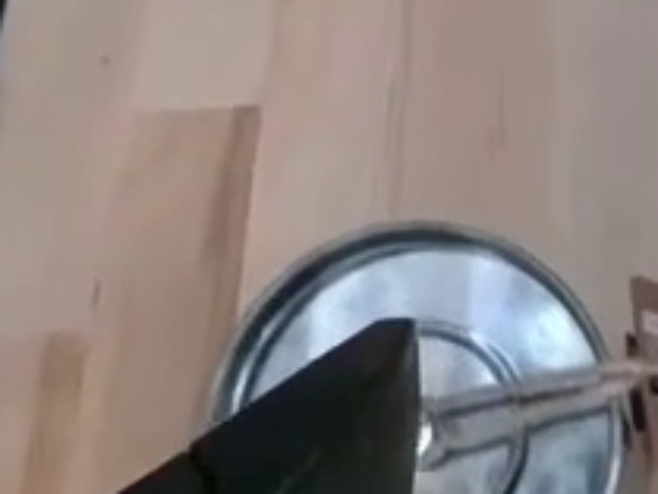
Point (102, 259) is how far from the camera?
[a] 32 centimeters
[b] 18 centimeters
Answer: a
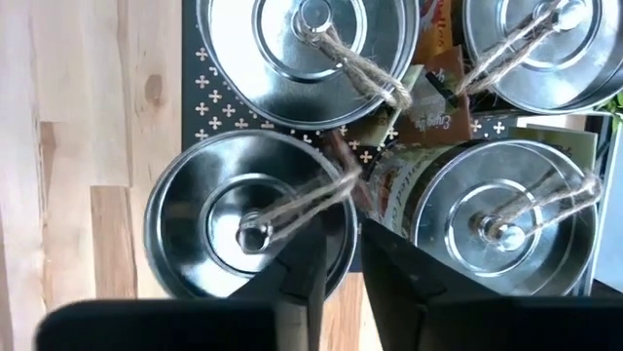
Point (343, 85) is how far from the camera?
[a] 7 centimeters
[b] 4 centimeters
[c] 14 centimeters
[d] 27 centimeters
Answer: c
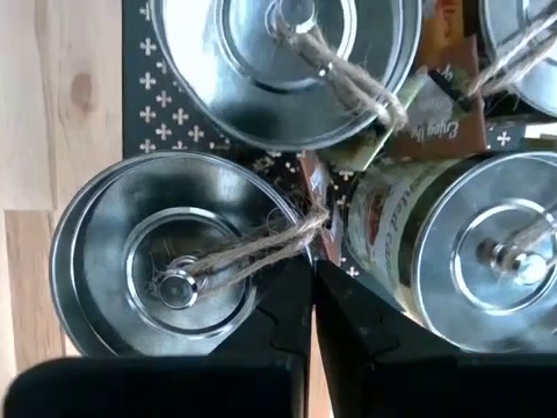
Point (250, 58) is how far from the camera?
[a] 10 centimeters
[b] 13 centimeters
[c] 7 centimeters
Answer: b
